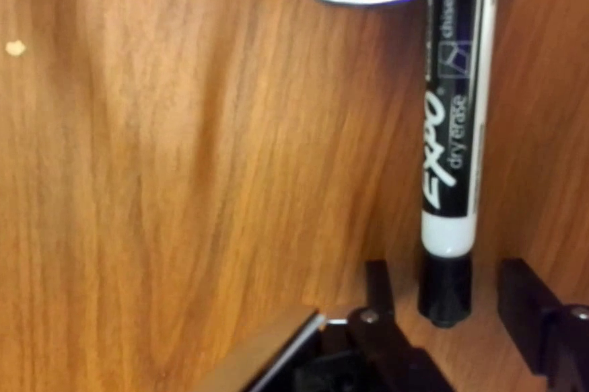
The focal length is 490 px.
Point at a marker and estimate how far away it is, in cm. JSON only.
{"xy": [452, 147], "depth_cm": 13.6}
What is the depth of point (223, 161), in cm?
15.2
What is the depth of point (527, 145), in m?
0.148
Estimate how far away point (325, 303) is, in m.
0.173
